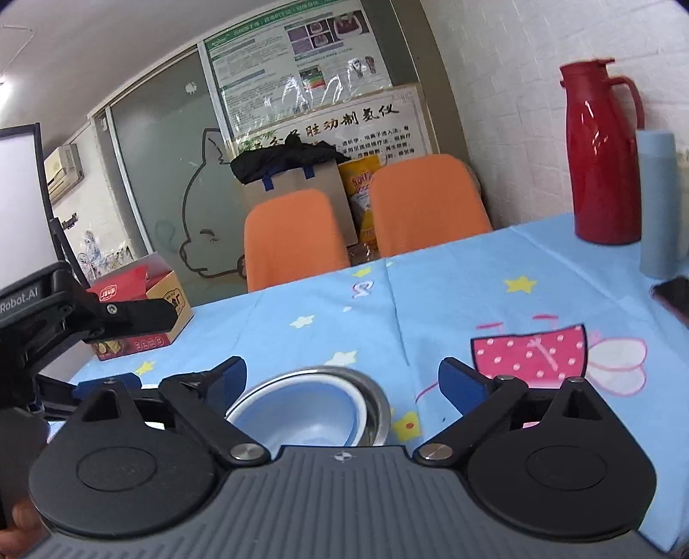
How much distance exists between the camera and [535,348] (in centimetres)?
25.5

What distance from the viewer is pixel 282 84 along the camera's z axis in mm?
1240

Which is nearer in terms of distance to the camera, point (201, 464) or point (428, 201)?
point (201, 464)

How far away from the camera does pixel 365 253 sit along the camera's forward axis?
1245 mm

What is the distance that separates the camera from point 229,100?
4.179ft

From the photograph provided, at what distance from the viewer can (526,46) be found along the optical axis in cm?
51.0

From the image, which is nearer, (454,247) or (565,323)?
(565,323)

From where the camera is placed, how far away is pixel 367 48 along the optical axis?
1.141 m

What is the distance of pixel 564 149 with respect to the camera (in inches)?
21.91

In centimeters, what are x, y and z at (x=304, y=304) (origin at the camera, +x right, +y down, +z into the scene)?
(-6.6, 3.7, 51.0)

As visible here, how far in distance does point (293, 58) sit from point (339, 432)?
149.0 centimetres

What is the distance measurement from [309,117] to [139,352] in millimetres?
1195

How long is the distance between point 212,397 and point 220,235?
1.625m

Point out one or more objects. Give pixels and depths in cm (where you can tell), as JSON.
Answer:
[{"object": "pale blue tumbler", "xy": [659, 202]}, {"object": "dark phone", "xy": [674, 297]}, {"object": "steel bowl", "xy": [376, 400], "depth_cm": 21.1}, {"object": "red thermos jug", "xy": [603, 164], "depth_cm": 33.4}]

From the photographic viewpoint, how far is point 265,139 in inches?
53.09

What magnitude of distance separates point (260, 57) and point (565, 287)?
1500 millimetres

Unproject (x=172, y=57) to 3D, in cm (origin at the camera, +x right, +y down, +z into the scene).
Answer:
(-89.4, -115.8, 118.4)

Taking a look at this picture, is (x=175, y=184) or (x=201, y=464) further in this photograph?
(x=175, y=184)
